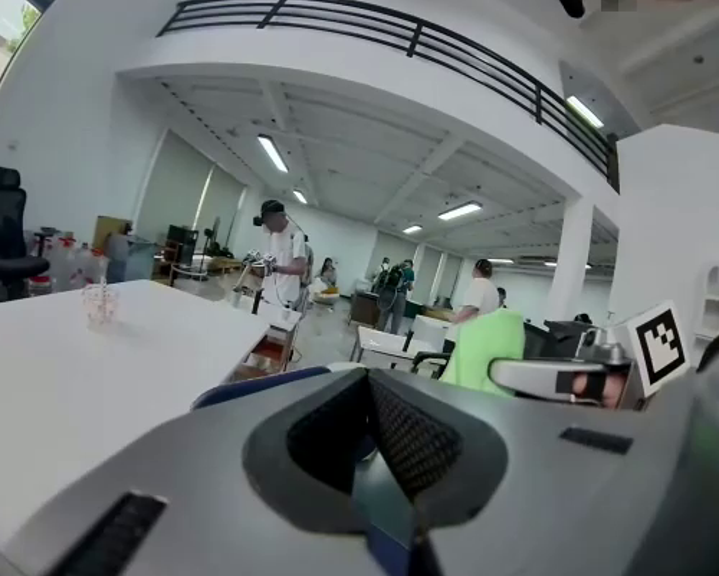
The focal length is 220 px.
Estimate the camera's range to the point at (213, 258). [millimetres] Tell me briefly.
The z-distance from the camera to the point at (213, 258) is 4218 millimetres.
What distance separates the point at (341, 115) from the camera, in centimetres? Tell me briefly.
In this image, the depth of the point at (341, 115) is roughly 198.4 centimetres.
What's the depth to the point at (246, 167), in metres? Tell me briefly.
The depth of the point at (246, 167) is 4.077 metres.
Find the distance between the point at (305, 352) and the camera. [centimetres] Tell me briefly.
The depth of the point at (305, 352) is 270.9 centimetres.
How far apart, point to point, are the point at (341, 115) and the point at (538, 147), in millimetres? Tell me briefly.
The point at (341, 115) and the point at (538, 147) are 2059 millimetres apart.
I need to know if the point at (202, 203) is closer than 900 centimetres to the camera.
Yes
